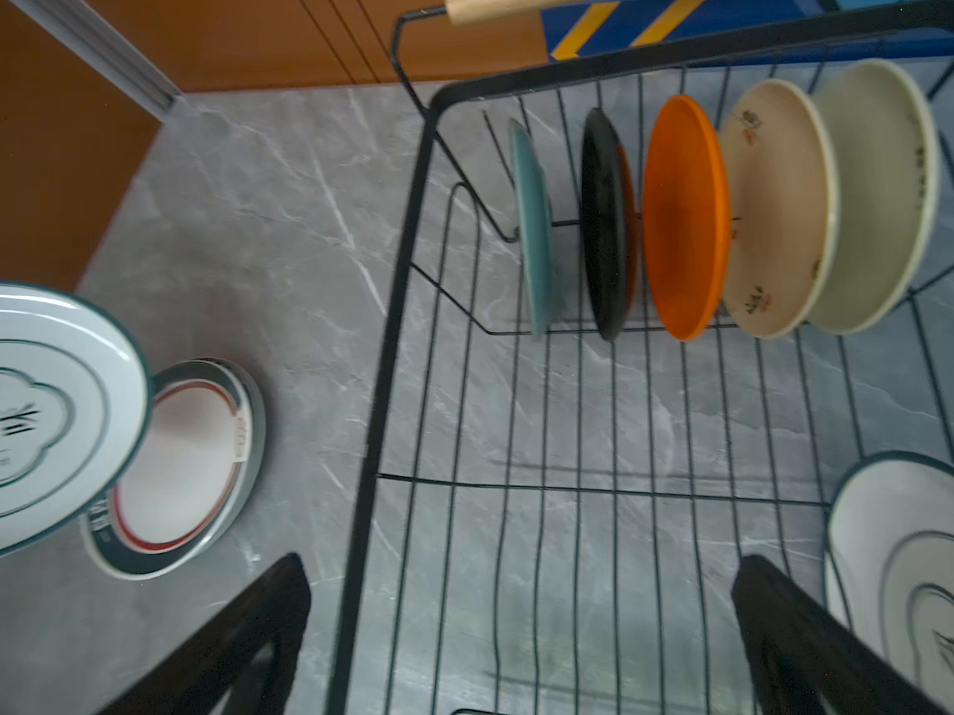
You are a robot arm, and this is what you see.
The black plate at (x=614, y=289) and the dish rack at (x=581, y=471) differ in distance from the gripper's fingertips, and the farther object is the dish rack.
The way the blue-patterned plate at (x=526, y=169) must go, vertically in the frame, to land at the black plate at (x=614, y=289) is down.
